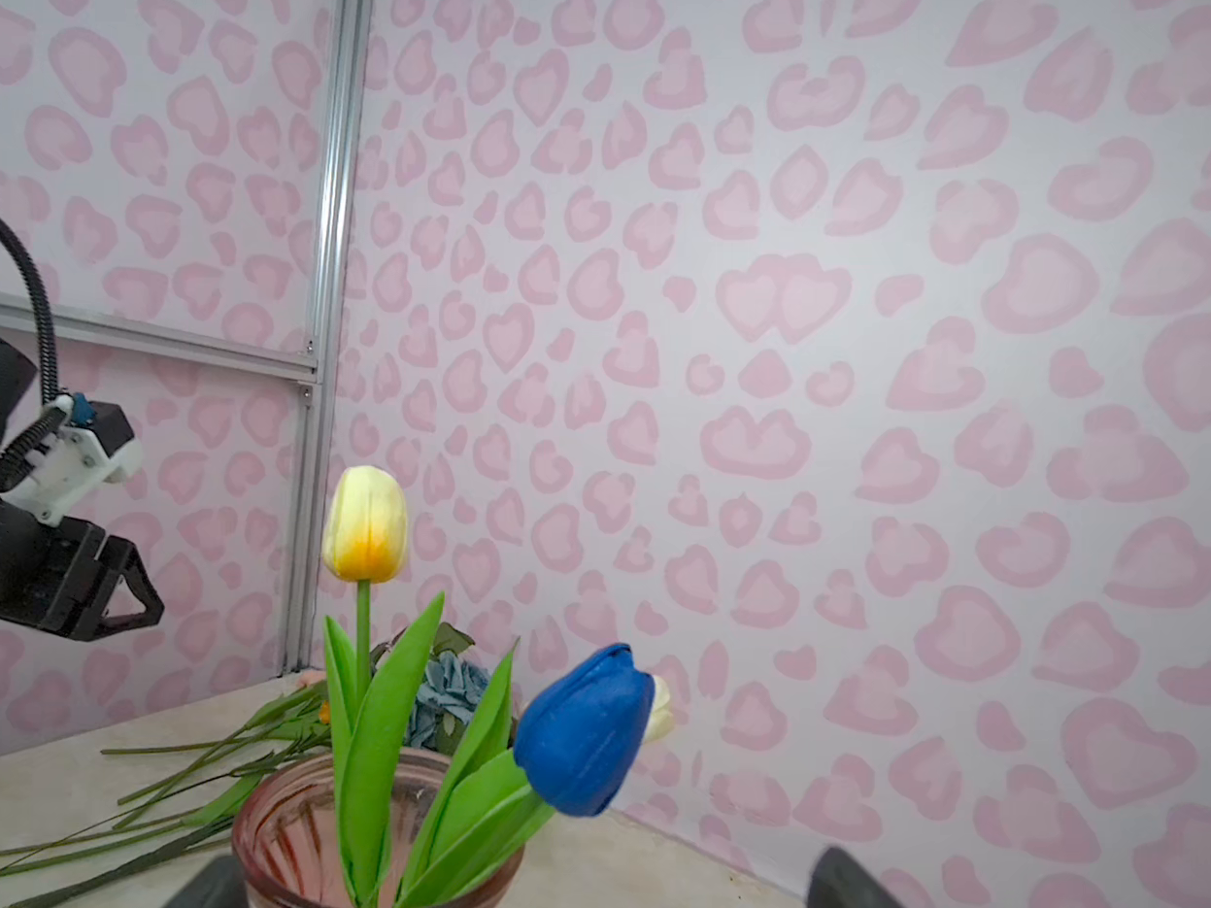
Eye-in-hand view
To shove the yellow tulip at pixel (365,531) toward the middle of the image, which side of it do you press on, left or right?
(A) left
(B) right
A
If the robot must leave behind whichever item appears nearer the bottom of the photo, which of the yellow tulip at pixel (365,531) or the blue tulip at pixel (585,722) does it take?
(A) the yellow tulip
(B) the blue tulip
A
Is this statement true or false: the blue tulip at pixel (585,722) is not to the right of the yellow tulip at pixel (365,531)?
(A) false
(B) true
A
